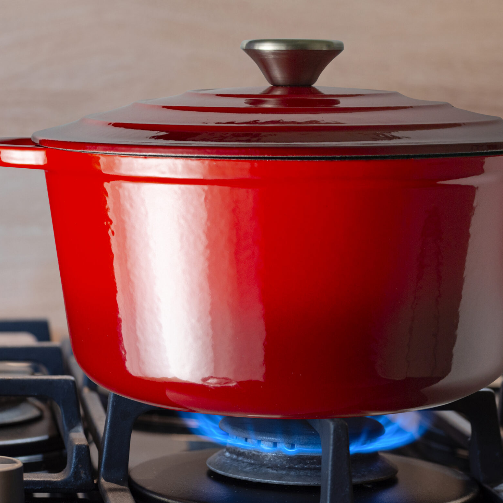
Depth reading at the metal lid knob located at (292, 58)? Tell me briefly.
Estimated at 66.1 centimetres.

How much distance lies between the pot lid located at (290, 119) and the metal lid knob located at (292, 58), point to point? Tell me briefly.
Best guess: 5.6 centimetres.

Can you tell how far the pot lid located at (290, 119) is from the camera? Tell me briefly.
Its depth is about 61.8 centimetres.

